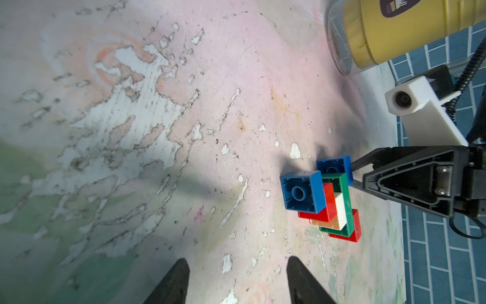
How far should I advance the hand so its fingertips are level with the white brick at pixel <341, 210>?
roughly 0.071 m
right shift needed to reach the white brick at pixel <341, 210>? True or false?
true
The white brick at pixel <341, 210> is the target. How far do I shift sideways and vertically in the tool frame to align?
0.104 m to the right, 0.030 m down
